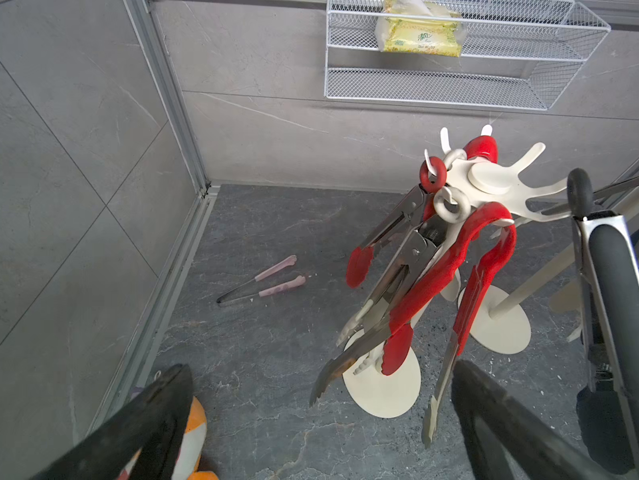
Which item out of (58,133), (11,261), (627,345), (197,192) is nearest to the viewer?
(627,345)

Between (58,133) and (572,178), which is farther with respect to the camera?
(58,133)

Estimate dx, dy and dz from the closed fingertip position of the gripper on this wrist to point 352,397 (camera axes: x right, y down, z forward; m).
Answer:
(0.055, 0.200, 0.363)

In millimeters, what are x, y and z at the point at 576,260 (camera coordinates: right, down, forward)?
(143, 10, 148)

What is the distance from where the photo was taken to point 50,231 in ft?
1.225

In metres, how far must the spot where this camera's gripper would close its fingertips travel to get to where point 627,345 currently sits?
0.155

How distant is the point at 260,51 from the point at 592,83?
0.720 metres

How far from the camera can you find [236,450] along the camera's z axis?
41.4 centimetres

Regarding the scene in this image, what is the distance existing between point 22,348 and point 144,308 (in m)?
0.237

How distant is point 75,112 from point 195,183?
0.379 meters

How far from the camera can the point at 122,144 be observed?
494mm

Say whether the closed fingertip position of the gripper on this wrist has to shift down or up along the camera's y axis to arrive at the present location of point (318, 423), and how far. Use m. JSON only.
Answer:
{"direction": "down", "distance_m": 0.226}

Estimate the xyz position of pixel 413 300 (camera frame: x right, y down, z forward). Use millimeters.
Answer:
(72, 43, 205)

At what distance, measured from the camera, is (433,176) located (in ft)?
0.614

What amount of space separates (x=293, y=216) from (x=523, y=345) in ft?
1.814

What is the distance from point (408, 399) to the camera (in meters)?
0.461

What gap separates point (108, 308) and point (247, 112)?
1.584ft

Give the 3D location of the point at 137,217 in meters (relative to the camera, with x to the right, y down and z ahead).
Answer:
(-0.372, -0.045, 0.548)

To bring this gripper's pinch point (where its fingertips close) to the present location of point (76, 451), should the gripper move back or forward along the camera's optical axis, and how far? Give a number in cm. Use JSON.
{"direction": "back", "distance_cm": 3.5}

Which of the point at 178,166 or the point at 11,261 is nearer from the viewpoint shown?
the point at 11,261

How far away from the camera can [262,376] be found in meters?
0.475

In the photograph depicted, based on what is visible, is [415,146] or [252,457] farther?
[415,146]

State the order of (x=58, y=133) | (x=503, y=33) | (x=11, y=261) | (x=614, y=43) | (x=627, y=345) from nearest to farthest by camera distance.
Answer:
(x=627, y=345) < (x=11, y=261) < (x=58, y=133) < (x=503, y=33) < (x=614, y=43)

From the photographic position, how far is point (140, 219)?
1.832 feet

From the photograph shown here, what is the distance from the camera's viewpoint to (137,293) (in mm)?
562

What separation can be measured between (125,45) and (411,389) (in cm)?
77.2

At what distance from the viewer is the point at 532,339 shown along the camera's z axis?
1.742 ft
